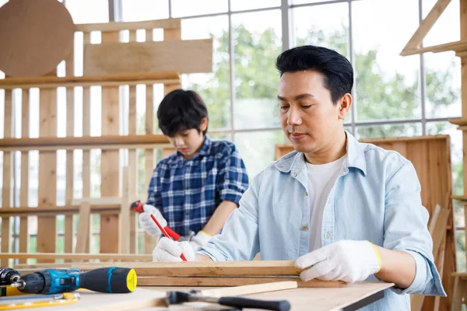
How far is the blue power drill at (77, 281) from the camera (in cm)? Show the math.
Edge pixels: (17, 281), (137, 279)
Real size ≈ 27.7 cm
Size in pixels = sqrt((137 - 17)^2 + (281 - 279)^2) = 120 px
Focal length ≈ 580 px
Distance = focal length * real size / size in pixels = 580 * 27.7 / 120 = 133.9 cm
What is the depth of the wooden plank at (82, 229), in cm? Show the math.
Edge pixels: (86, 198), (80, 253)
Real size ≈ 42.2 cm
Size in pixels = sqrt((86 - 80)^2 + (253 - 198)^2) = 55 px
Distance = focal length * real size / size in pixels = 580 * 42.2 / 55 = 445.0 cm
